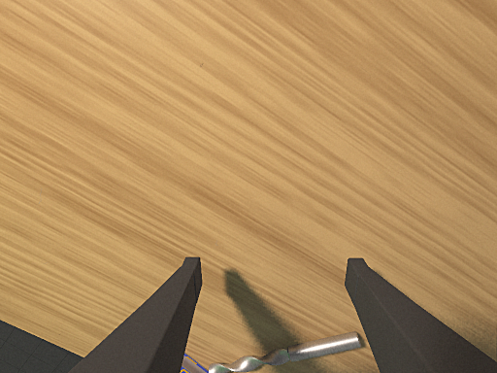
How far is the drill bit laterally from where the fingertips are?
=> Approximately 1.8 cm right.
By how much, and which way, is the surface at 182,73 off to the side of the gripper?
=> Best guess: 5.1 cm left.
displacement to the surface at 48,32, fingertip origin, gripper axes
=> Approximately 12.0 cm left, 12.8 cm up and 2.6 cm forward.
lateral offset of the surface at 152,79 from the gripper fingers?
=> 6.7 cm left to line up with the surface at 152,79.
